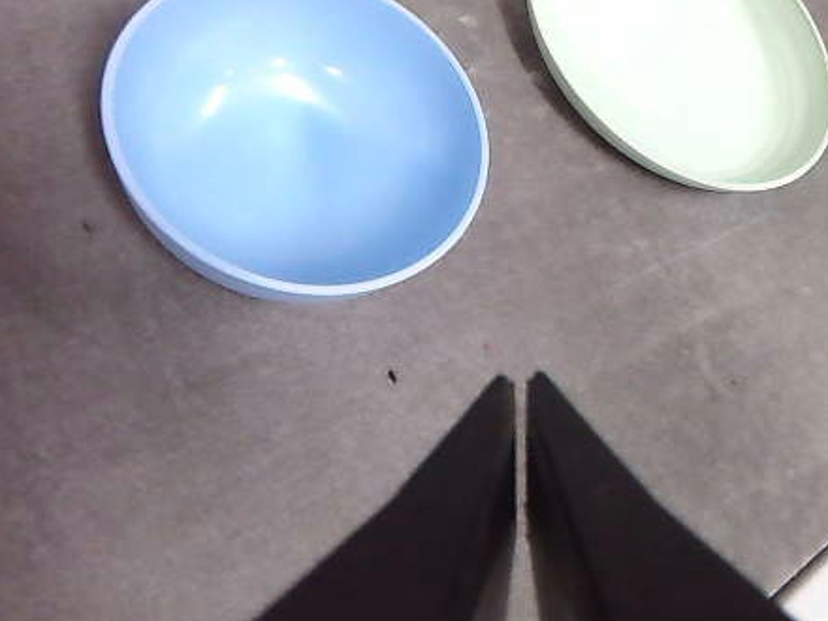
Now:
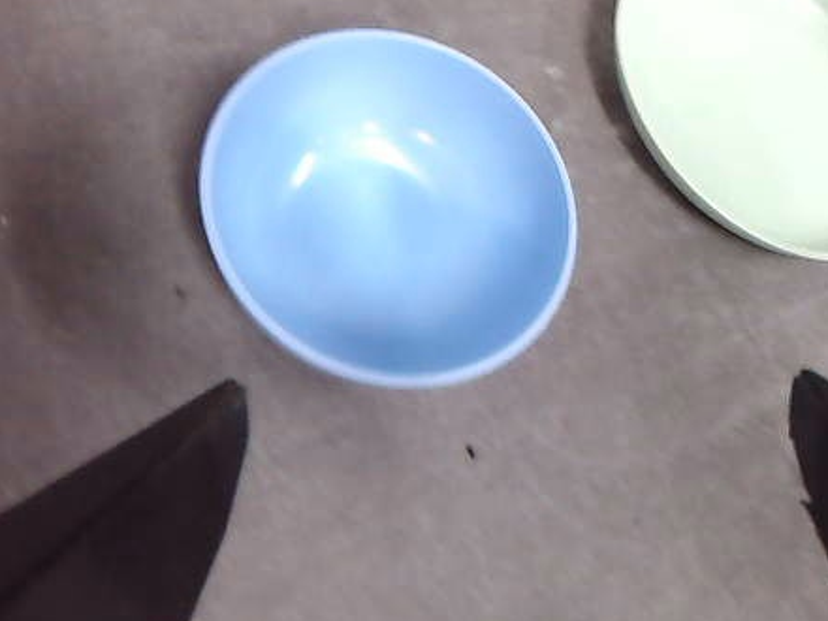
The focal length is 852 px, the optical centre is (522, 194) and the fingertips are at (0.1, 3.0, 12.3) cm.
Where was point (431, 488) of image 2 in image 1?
[353, 410]
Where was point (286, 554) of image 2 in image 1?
[205, 476]
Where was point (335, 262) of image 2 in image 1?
[245, 188]
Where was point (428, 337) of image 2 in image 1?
[343, 255]
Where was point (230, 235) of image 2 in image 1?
[136, 160]
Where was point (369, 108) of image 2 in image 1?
[277, 43]
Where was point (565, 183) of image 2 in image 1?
[477, 114]
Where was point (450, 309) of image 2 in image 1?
[365, 231]
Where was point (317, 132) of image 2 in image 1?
[224, 65]
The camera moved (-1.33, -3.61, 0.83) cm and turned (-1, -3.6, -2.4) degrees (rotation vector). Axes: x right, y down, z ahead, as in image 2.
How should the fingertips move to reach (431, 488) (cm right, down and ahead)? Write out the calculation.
In image 1: (353, 410)
Lens distortion: small
Corrected for the turn = (353, 410) rotated by (1, 3.6, 2.4) degrees = (400, 386)
Disparity in y = 386 - 488 = -102 px
Pixels from centre = 386 - 194 = 192 px
Depth = (focal length * move down - pixels from centre * move ahead) / disparity = (852 * (-3.61) - 192 * 0.83) / (-102) = (-3075.72 - 159.36) / (-102) = -3235.08 / (-102) = 31.7 cm
Right of the camera = (x - centre x) * depth / focal length = (431 - 522) * 31.7 / 852 = -3.4 cm
Down from the camera = (y - centre y) * depth / focal length = (488 - 194) * 31.7 / 852 = 10.9 cm
From the fingertips = (right, down, depth) - fingertips = (-3.4, 10.9, 31.7) - (0.1, 3.0, 12.3) = (-3.5, 7.9, 19.4) cm
Between the fingers? no
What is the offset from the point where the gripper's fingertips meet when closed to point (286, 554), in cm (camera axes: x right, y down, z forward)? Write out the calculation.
In image 1: (205, 476)
Lens distortion: small
Corrected for the turn = (205, 476) rotated by (1, 3.6, 2.4) degrees = (255, 442)
Disparity in y = 442 - 554 = -112 px
Pixels from centre = 442 - 194 = 248 px
Depth = (focal length * move down - pixels from centre * move ahead) / disparity = (852 * (-3.61) - 248 * 0.83) / (-112) = (-3075.72 - 205.84) / (-112) = -3281.56 / (-112) = 29.3 cm
Right of the camera ≈ -8.0 cm
Down from the camera ≈ 12.3 cm
From the fingertips = (right, down, depth) - fingertips = (-8.0, 12.3, 29.3) - (0.1, 3.0, 12.3) = (-8.1, 9.3, 17.0) cm
Between the fingers? no
